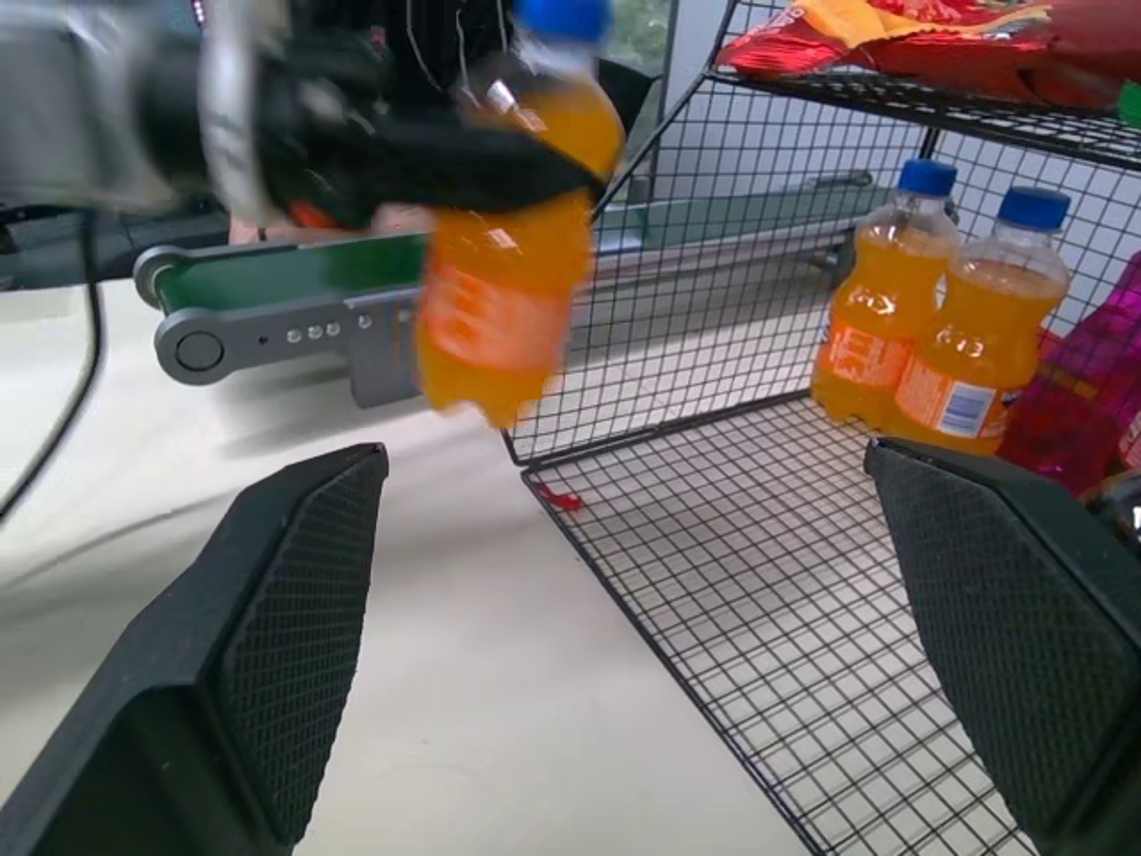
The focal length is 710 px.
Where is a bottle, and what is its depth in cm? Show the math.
Position in the image: (910, 239)
Edges: (845, 417), (933, 163)
Size in the image = √((933 - 845)² + (417 - 163)²) = 269 px
Physical size ≈ 15.2 cm
Depth = focal length · physical size / size in the image = 710 · 15.2 / 269 = 40.1 cm
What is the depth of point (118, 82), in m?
0.208
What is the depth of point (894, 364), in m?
0.413
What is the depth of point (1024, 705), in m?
0.068
